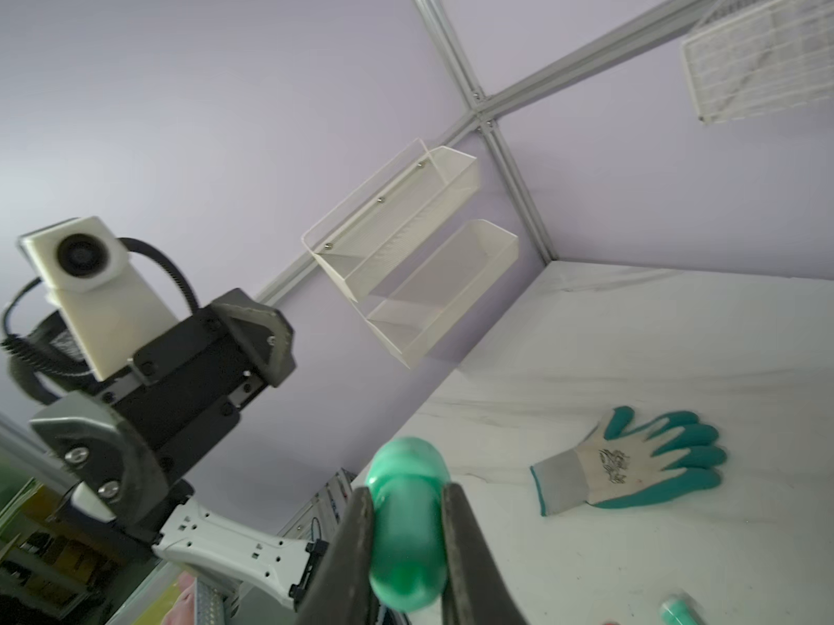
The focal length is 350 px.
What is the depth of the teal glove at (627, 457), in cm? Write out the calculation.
True size ≈ 12.3 cm
Edges: (622, 407), (633, 506)
Size in the image = √((633 - 622)² + (506 - 407)²) = 100 px
Depth = focal length · true size / size in the image = 350 · 12.3 / 100 = 43.0 cm
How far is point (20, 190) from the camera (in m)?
0.52
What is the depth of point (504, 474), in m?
0.56
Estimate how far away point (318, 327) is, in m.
0.73
